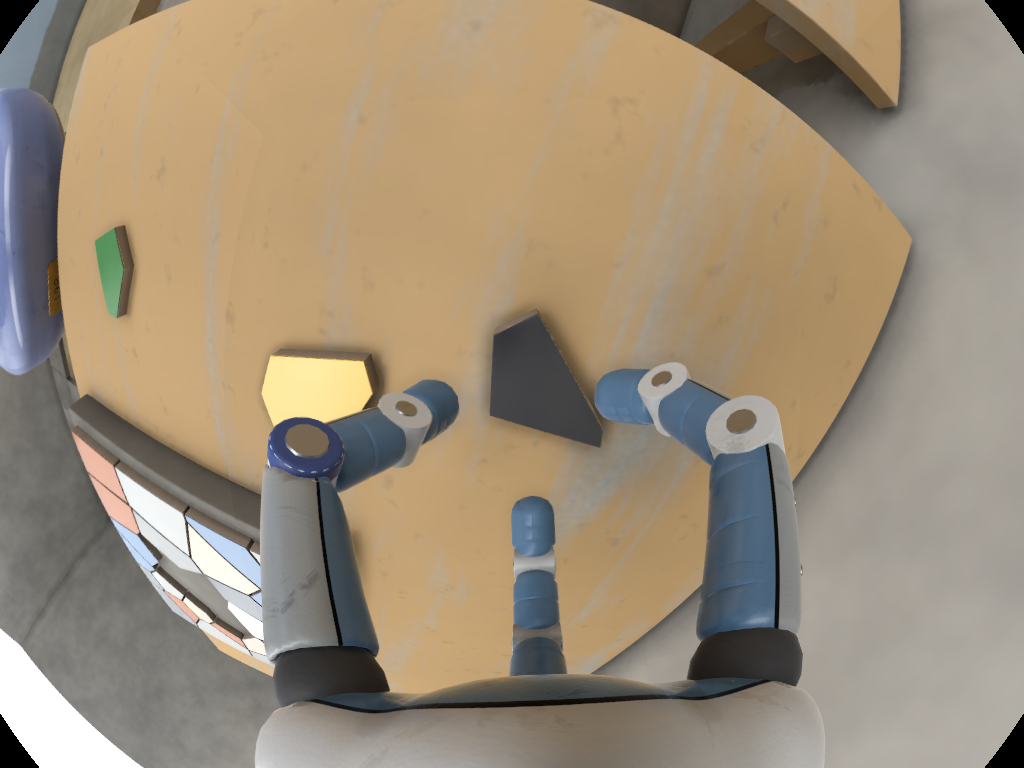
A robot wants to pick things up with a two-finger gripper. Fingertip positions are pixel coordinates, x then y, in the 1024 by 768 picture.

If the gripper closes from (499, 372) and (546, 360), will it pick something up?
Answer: No

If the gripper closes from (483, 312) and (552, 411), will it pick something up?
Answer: No

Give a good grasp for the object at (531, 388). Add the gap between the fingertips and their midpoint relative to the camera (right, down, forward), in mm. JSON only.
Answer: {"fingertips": [[477, 422], [596, 363]], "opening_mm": 64, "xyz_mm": [11, 5, 171]}

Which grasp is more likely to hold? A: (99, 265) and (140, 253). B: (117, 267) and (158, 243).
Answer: A

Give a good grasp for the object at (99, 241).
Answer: [[96, 272], [142, 234]]

